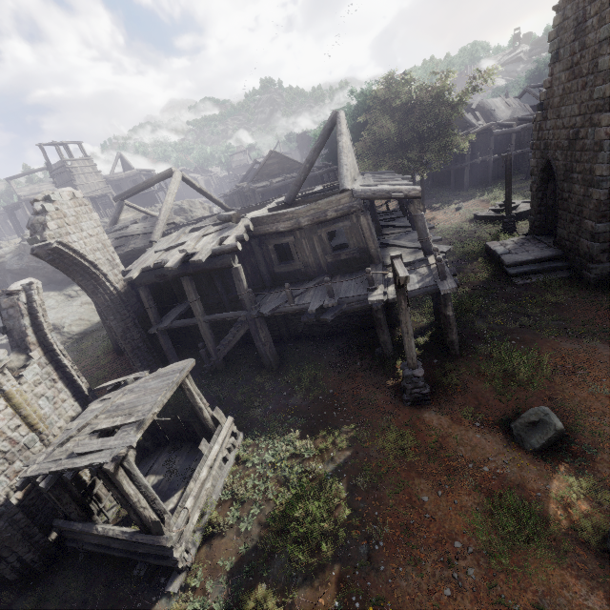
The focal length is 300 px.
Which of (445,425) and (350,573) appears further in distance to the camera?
(445,425)

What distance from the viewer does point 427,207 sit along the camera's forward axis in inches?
1202

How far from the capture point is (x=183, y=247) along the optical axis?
1182 cm

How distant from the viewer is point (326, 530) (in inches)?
265

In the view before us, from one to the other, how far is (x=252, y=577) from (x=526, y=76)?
9359cm

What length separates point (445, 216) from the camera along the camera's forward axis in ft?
86.2

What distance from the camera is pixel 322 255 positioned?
1275cm

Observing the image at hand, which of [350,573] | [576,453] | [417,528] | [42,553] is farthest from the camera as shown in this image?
[42,553]

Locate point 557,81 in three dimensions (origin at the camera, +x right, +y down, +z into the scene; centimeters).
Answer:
(1052, -933, 1273)

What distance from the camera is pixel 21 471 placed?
770 cm

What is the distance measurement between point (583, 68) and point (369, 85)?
2588cm

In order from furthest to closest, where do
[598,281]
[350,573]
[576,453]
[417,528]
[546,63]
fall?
[546,63] > [598,281] > [576,453] > [417,528] > [350,573]

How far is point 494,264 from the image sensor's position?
16.4 metres

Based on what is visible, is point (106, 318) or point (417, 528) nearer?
point (417, 528)

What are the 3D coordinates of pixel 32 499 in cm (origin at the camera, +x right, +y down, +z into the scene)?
(-697, 499, 781)

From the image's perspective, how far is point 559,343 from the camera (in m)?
10.0

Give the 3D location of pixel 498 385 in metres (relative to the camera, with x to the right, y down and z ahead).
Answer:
(5.68, 2.37, 8.97)

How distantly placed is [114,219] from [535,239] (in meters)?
23.6

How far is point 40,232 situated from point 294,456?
11.2 meters

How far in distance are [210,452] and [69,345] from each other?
59.0 ft

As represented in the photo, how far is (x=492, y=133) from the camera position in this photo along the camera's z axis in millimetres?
30297

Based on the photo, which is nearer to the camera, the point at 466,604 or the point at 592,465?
the point at 466,604

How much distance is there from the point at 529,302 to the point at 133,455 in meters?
16.1
